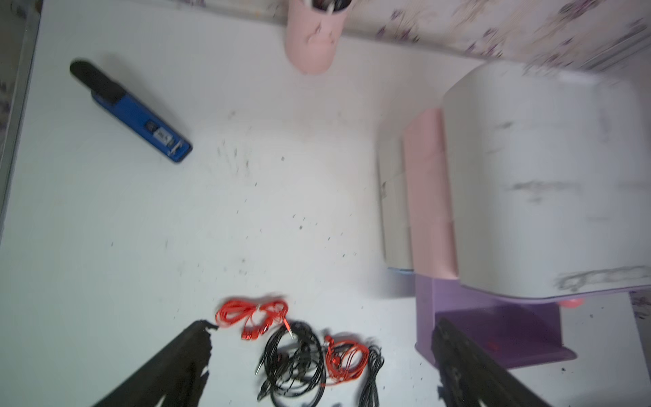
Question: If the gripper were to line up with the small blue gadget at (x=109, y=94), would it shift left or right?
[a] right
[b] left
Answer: [b]

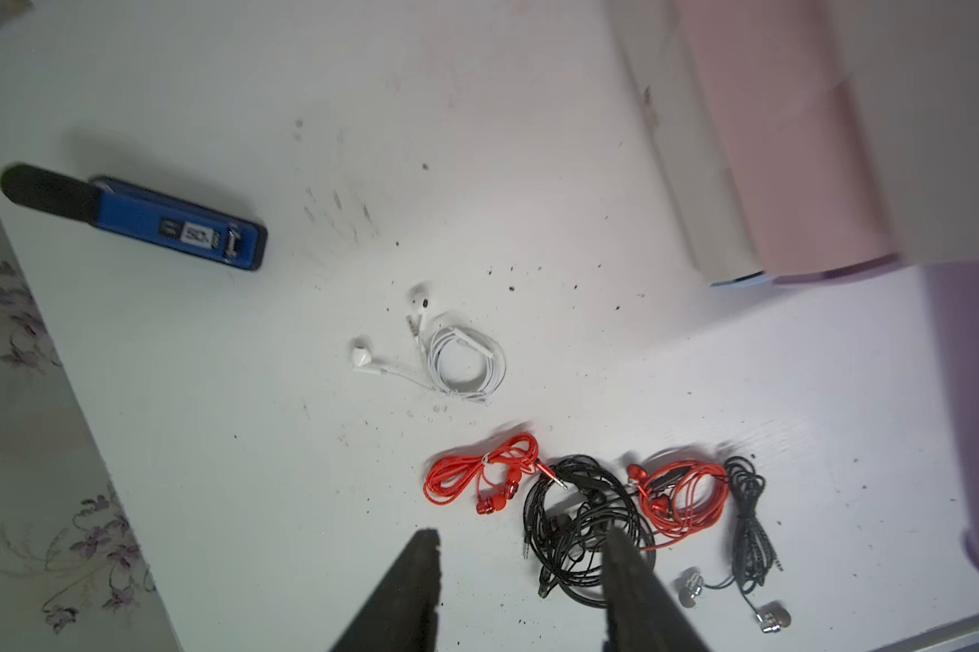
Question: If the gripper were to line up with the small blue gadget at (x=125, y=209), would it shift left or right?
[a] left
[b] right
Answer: [a]

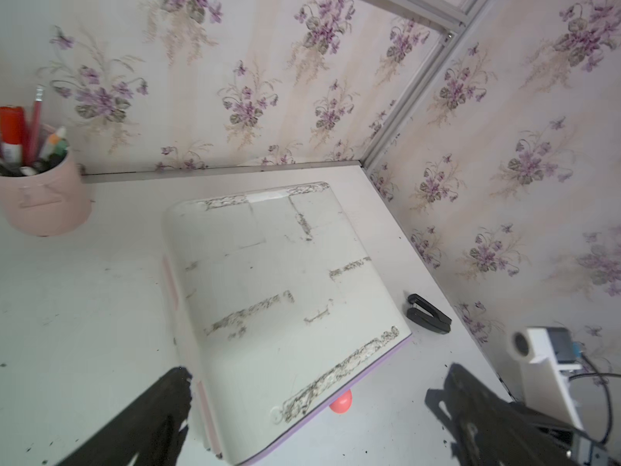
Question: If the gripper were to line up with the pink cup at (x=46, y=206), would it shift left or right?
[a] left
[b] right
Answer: [a]

